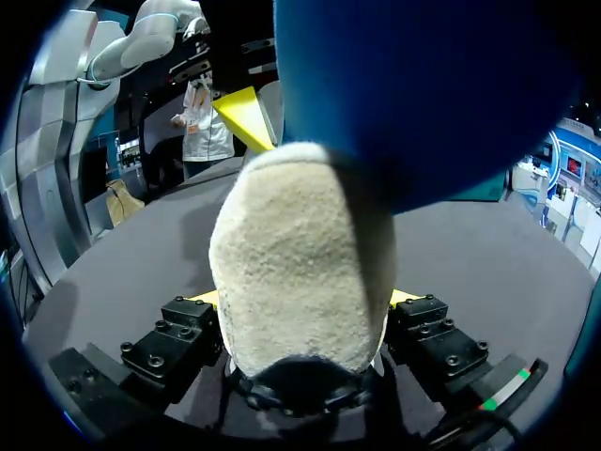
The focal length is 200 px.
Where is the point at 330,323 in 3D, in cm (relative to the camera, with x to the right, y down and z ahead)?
(0.8, 3.2, 5.4)

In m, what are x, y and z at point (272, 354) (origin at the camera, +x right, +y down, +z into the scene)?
(-0.010, 0.045, 0.053)

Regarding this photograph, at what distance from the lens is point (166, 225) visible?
0.269 meters

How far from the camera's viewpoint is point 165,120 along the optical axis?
2.054 metres

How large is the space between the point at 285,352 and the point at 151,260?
225mm

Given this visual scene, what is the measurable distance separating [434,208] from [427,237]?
0.126m

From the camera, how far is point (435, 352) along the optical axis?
43 mm

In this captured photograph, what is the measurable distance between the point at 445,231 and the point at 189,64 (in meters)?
0.349

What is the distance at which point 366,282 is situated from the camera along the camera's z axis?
0.056m

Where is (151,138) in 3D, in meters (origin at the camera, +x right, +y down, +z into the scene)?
(-2.258, -1.151, 2.127)

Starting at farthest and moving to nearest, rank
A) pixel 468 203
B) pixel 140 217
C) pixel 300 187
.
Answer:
pixel 468 203 > pixel 140 217 > pixel 300 187

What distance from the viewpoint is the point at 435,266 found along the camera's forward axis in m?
0.177

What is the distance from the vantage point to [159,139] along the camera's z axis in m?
2.162

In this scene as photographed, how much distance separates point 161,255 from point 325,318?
237 mm

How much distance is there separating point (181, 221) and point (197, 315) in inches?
10.88

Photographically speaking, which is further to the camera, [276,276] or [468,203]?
[468,203]

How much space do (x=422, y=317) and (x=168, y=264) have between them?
238 millimetres

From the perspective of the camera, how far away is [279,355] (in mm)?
53

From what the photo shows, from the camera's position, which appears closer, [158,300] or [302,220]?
[302,220]

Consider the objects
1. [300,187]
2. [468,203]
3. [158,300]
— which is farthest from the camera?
[468,203]

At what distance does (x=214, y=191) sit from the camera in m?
0.424

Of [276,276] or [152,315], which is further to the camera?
[152,315]

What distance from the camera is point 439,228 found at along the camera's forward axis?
24.9cm
